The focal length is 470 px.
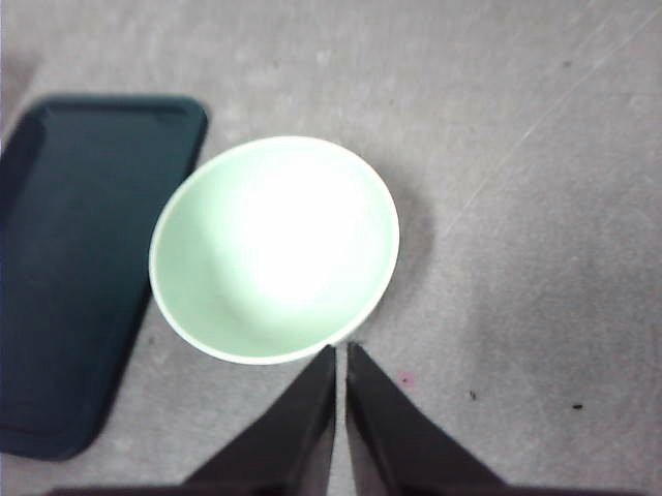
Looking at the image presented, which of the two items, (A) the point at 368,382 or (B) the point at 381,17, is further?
(B) the point at 381,17

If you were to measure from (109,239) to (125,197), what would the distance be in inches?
1.33

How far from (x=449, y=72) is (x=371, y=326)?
207mm

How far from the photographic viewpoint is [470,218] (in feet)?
0.99

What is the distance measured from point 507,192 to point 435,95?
97 millimetres

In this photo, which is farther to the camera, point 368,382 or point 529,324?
point 529,324

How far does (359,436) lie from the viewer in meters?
0.09

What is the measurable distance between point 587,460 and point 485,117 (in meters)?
0.23

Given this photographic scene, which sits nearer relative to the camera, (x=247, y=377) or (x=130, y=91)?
(x=247, y=377)

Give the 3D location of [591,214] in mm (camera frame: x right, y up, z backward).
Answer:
(157, 20, -294)

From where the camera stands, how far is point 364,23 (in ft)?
1.30

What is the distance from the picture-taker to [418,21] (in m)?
0.39

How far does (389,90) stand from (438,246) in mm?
137

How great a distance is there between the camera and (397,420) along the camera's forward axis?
8.5 centimetres

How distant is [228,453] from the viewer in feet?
0.25

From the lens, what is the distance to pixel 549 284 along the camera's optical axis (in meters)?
0.28

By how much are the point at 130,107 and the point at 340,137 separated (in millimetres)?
174

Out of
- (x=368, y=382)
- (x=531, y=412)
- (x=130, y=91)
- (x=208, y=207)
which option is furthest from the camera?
(x=130, y=91)

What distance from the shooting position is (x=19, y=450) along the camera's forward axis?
26.4cm

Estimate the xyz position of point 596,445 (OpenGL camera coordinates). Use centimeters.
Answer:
(13.0, -10.1, -23.8)

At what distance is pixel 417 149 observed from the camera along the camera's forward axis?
33.2 cm

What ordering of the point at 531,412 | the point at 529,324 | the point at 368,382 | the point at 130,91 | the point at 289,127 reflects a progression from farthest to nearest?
the point at 130,91, the point at 289,127, the point at 529,324, the point at 531,412, the point at 368,382

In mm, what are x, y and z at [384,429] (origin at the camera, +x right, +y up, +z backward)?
(8, -32, -82)
